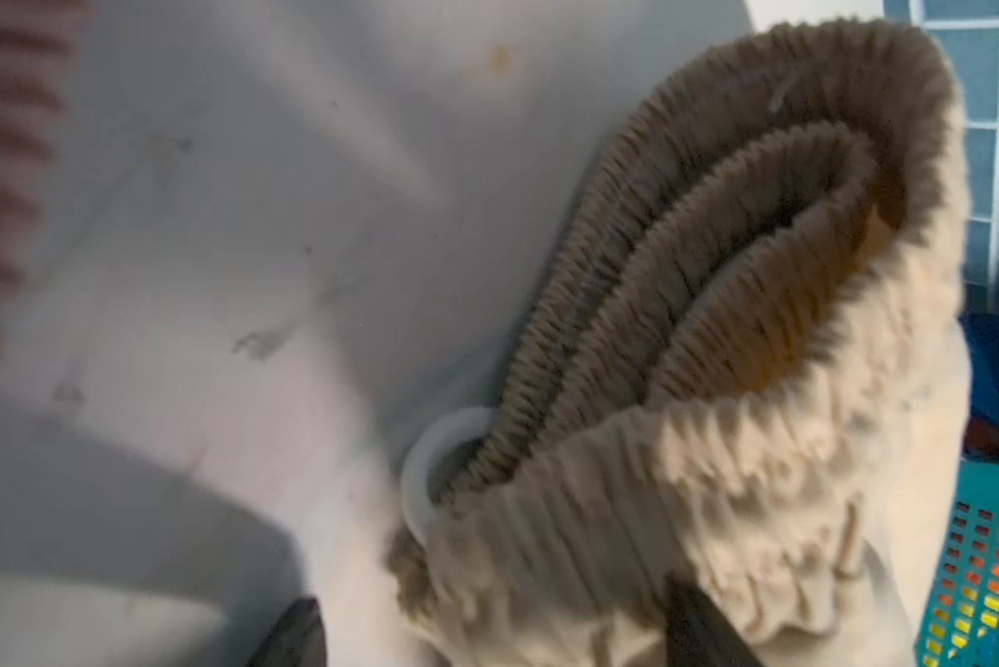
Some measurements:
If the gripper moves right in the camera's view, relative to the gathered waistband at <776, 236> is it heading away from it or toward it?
toward it
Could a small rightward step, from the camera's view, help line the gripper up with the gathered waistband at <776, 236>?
yes
